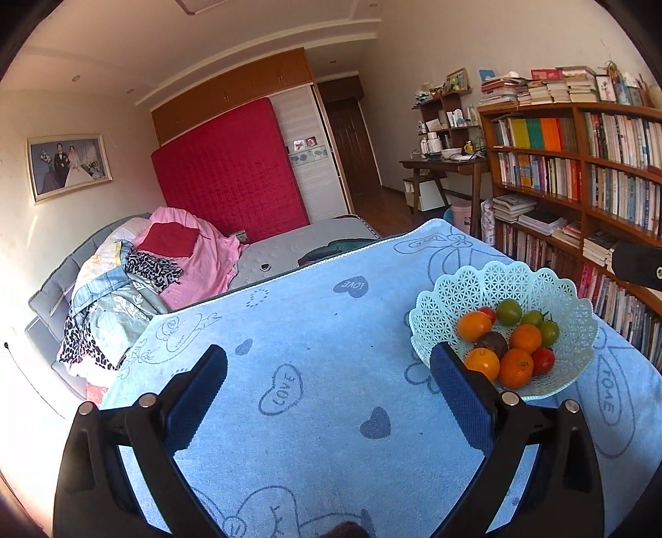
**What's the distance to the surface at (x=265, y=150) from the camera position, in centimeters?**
around 275.0 centimeters

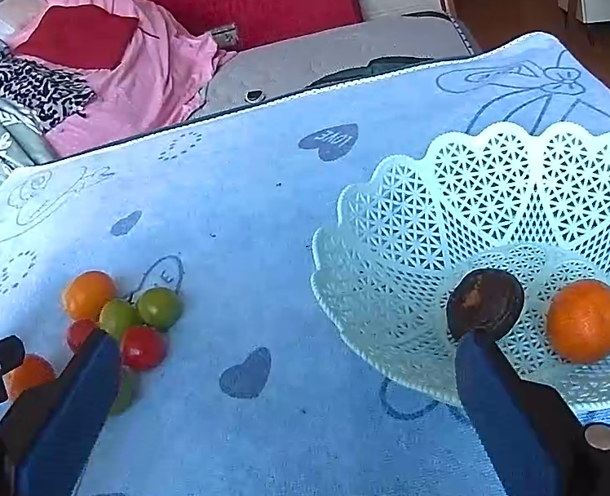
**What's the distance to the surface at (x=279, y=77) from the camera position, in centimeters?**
around 185.6 centimeters

